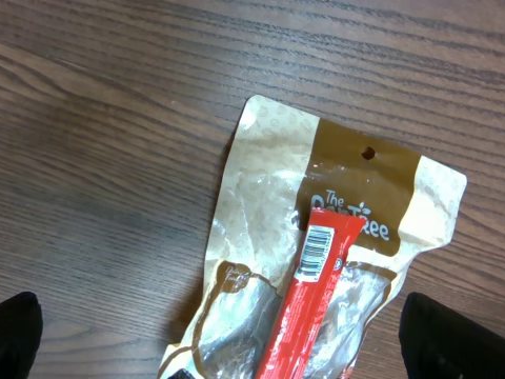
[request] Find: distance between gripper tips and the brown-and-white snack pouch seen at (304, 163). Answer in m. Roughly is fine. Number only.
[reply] 0.13
